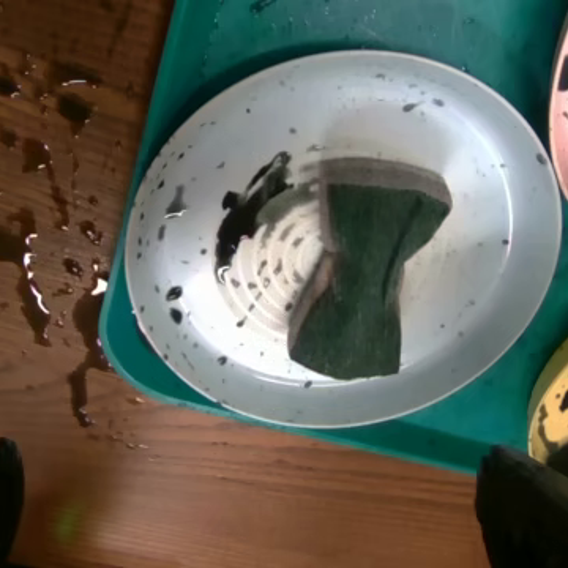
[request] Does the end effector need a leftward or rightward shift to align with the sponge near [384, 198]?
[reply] Right
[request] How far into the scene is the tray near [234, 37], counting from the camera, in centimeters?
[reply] 19.1 centimetres
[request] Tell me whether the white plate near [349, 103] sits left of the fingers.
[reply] Nope
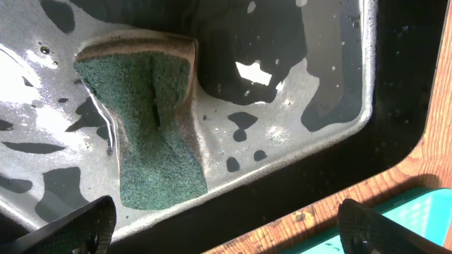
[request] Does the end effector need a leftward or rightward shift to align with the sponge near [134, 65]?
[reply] Left
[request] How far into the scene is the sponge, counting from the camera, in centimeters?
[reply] 9.2 centimetres
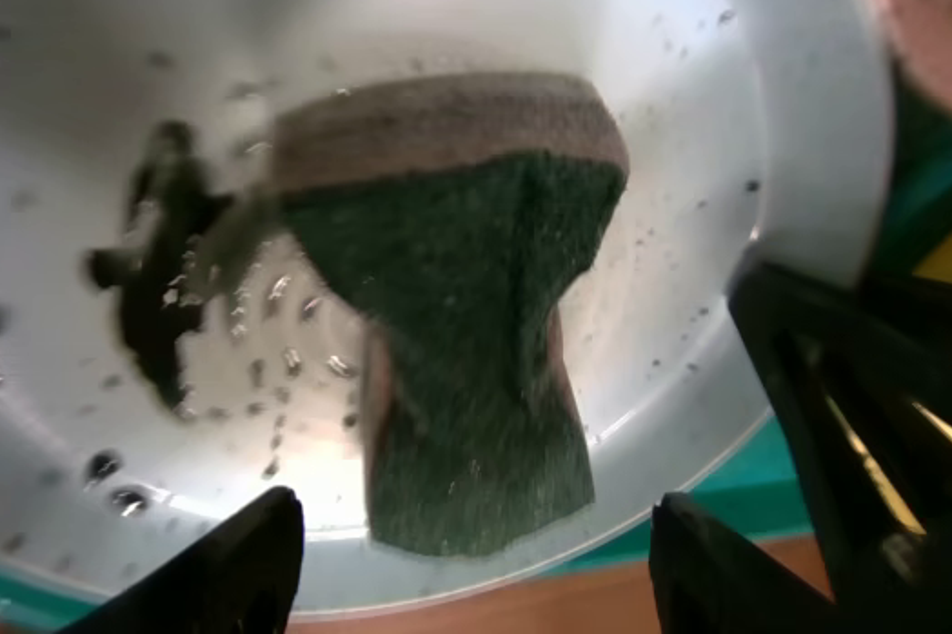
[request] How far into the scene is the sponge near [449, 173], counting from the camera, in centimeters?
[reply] 7.5 centimetres
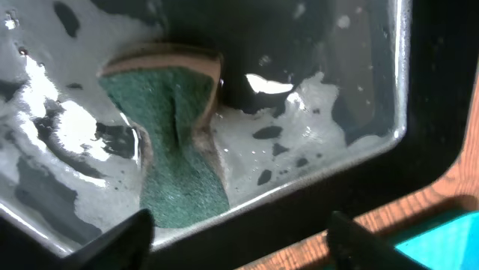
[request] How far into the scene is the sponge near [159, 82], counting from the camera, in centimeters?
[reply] 9.3 centimetres
